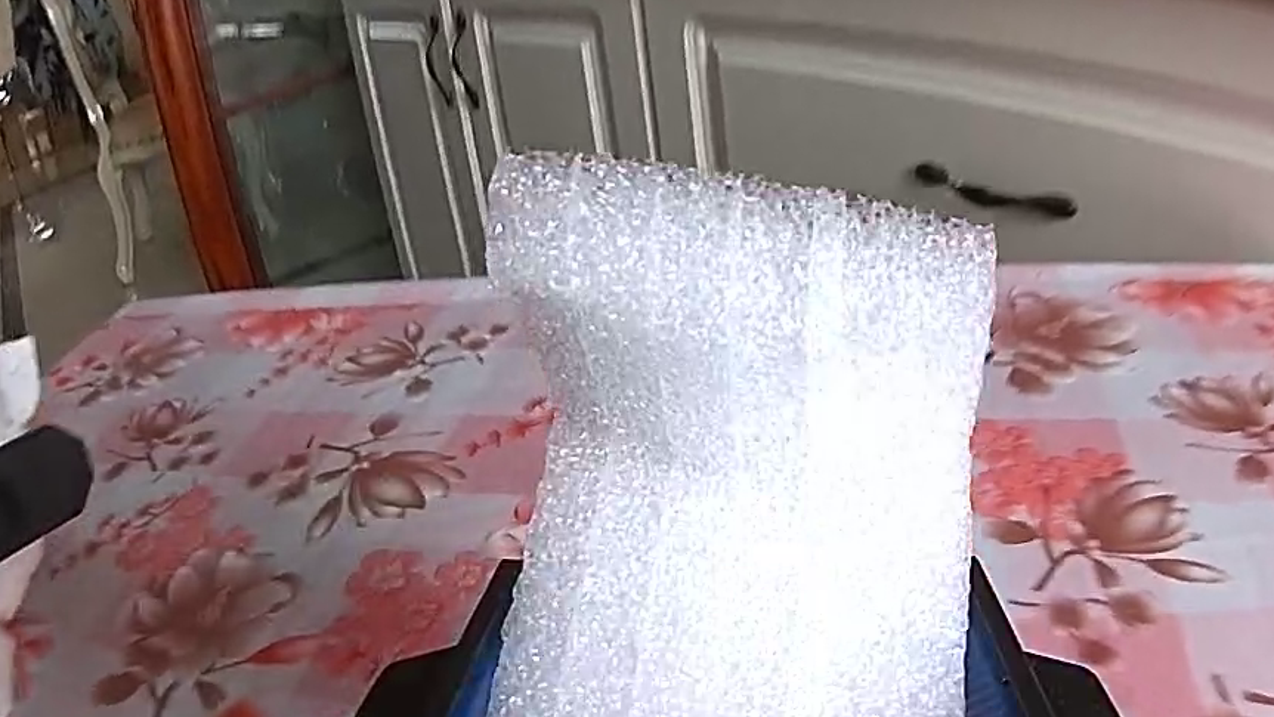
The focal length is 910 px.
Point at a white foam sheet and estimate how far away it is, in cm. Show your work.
Location: (748, 566)
Opposite edges: (514, 600), (963, 629)
Apparent span = sqrt((963 - 514)**2 + (629 - 600)**2) = 450 px
True span ~ 4.9 cm
Depth = focal length * true span / apparent span = 910 * 4.9 / 450 = 9.9 cm
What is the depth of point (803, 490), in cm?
9.7
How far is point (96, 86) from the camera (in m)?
2.085
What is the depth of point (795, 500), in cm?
9.6
